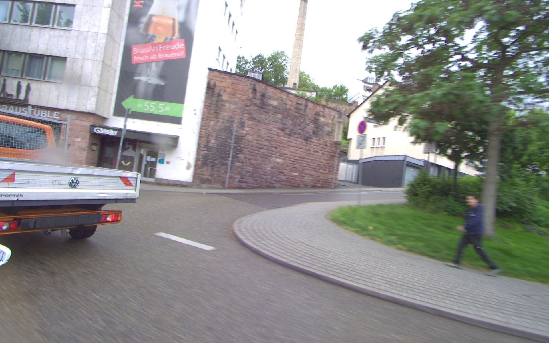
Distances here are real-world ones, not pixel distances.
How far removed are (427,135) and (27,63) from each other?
23.4 metres

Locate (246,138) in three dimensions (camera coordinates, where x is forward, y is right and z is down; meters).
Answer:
(18.36, -1.93, -2.53)

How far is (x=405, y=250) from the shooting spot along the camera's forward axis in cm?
726

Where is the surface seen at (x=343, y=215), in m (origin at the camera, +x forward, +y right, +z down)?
(9.76, 2.33, 1.20)

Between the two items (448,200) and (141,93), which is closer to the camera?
(448,200)

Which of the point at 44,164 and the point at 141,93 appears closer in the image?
the point at 44,164

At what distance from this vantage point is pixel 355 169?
117 ft

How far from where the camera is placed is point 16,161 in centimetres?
459

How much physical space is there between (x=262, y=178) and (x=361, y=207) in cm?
901

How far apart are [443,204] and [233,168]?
11.7 m

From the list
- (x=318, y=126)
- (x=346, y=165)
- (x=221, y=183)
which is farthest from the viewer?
(x=346, y=165)

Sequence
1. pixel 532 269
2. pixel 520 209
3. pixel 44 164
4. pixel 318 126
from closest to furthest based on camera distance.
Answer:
pixel 44 164 → pixel 532 269 → pixel 520 209 → pixel 318 126

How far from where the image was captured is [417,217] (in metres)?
11.1

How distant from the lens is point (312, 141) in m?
21.3

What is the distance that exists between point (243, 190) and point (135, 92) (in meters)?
9.56

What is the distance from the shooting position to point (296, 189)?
20.8 meters

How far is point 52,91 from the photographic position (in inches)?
692

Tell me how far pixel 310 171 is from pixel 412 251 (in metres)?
14.5

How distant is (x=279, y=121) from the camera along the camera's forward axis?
1964 cm

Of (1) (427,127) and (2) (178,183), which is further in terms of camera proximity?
(2) (178,183)

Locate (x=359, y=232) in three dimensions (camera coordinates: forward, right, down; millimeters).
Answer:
(8268, 2453, 1499)

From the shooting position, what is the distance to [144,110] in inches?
731

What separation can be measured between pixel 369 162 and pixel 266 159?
17.6m
